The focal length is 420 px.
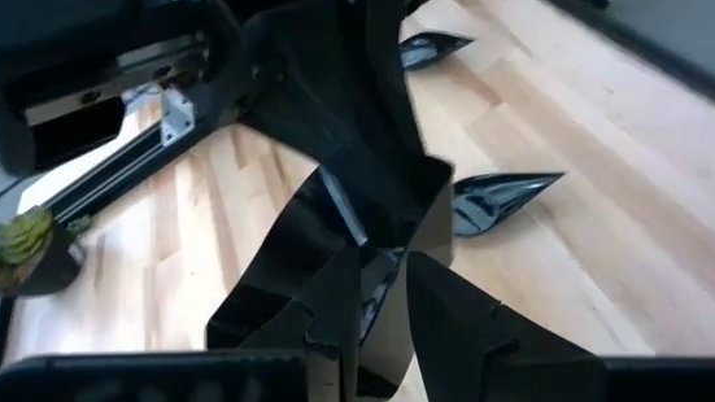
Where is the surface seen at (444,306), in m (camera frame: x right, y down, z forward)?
(0.015, 0.019, 0.075)

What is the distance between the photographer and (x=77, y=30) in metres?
0.082

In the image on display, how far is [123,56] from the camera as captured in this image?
10.5cm

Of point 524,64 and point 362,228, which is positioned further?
point 524,64

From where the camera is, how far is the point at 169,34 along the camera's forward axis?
0.112 metres

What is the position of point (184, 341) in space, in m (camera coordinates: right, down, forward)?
(-0.160, 0.130, 0.385)

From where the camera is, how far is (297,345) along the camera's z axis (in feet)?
0.199

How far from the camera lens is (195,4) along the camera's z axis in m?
0.113

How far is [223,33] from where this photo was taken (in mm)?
113

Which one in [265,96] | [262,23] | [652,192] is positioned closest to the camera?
[262,23]

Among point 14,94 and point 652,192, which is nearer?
point 14,94

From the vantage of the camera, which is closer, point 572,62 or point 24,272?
point 572,62

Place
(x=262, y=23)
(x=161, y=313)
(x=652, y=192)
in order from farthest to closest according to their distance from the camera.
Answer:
(x=161, y=313), (x=652, y=192), (x=262, y=23)

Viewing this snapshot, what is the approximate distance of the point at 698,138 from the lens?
11.27 inches

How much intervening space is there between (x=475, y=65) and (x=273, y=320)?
39.1 cm

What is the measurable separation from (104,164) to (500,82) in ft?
1.746

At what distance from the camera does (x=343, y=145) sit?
0.135 m

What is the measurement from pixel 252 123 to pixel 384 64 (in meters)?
0.052

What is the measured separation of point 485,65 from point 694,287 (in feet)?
0.811

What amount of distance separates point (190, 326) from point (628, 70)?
0.437 metres

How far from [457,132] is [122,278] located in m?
0.397

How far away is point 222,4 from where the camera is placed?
110mm

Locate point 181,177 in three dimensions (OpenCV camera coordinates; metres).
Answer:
(-0.221, -0.030, 0.518)
